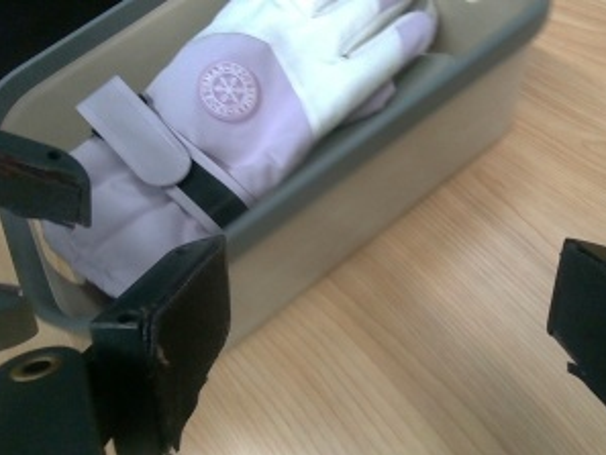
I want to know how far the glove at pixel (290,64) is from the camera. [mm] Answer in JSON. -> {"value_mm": 229}
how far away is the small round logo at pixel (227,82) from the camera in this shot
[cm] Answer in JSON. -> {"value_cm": 22.0}
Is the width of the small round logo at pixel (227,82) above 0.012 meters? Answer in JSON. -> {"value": true}
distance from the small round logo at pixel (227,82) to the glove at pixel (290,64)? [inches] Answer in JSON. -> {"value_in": 1.3}
